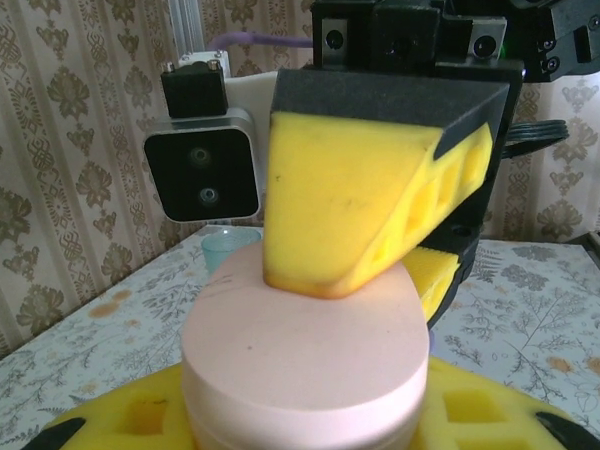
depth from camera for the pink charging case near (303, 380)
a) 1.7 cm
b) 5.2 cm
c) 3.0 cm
b) 5.2 cm

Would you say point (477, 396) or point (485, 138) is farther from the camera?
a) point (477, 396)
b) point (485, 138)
b) point (485, 138)

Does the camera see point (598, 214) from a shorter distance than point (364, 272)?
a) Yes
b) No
b) No

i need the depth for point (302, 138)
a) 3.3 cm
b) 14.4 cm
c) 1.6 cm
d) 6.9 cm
d) 6.9 cm

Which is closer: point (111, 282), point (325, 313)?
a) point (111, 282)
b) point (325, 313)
b) point (325, 313)

